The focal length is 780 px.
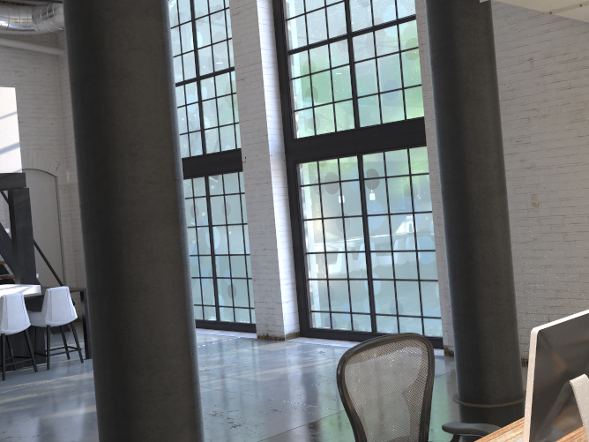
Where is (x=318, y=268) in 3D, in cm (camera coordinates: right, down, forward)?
(31, 59, 978)

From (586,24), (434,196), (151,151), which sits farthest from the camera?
(434,196)

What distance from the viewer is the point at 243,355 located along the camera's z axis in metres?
9.09

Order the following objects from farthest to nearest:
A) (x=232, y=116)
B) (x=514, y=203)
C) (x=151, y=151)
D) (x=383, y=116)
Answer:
(x=232, y=116) → (x=383, y=116) → (x=514, y=203) → (x=151, y=151)

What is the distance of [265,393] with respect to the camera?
7165 millimetres

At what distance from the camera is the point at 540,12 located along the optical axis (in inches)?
272

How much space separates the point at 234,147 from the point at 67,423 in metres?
4.98

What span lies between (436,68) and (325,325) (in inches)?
177

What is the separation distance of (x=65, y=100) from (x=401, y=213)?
7323 millimetres

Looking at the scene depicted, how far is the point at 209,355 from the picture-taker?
30.5 ft

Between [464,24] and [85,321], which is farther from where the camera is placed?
[85,321]

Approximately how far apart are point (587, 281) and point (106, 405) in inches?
178

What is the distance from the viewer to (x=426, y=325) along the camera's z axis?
8581 mm

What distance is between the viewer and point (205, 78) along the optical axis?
36.8ft

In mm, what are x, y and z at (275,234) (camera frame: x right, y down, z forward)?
(-232, 164, 9848)

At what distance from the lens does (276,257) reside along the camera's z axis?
388 inches

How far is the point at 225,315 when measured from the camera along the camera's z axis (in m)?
11.3

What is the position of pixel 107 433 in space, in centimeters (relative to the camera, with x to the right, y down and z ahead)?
(-92, 105, 398)

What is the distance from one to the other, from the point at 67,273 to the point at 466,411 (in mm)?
9375

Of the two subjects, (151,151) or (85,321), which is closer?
(151,151)

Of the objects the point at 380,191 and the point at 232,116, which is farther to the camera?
the point at 232,116

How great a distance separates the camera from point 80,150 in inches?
156

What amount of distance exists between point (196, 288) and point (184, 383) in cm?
779
